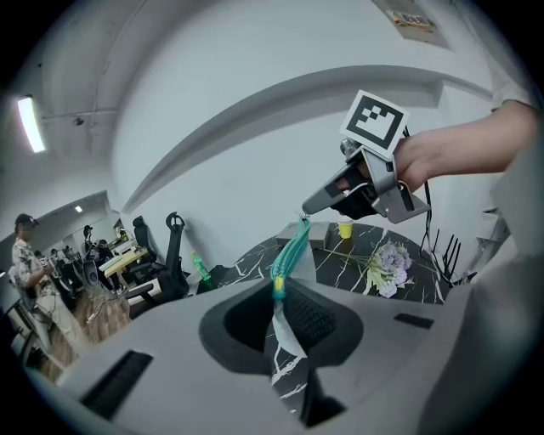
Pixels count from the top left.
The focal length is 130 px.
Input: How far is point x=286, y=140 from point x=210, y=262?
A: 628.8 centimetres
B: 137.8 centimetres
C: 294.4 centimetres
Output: B
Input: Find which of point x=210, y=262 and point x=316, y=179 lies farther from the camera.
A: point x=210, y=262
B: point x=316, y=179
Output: A
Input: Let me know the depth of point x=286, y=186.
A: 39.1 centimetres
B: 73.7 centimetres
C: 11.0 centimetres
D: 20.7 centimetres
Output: B
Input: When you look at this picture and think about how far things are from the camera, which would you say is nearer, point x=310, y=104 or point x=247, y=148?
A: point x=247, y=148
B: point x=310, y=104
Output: B
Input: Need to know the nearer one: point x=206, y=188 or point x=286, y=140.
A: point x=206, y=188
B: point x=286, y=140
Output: B
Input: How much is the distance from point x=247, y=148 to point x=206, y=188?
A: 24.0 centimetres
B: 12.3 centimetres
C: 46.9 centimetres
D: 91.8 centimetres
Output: C
